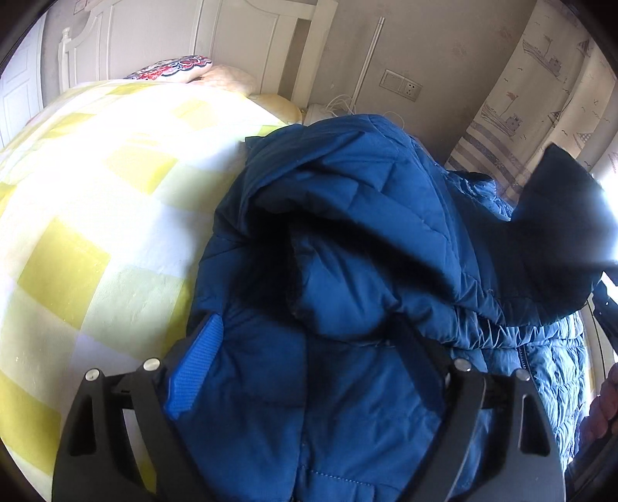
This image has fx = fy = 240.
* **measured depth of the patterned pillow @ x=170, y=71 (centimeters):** 44.4
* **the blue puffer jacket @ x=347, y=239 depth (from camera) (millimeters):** 107
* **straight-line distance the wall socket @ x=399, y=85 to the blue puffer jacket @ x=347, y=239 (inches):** 38.8
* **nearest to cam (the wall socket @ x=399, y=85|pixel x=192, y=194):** pixel x=192, y=194
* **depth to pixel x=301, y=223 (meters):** 0.112
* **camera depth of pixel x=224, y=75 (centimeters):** 60.8
